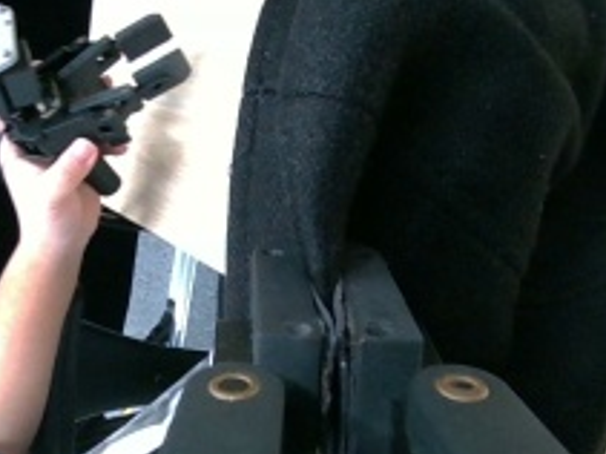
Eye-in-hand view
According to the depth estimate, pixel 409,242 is 13.2 cm from the camera.
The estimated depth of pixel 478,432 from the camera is 6.5 cm.
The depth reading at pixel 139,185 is 58.2 cm.
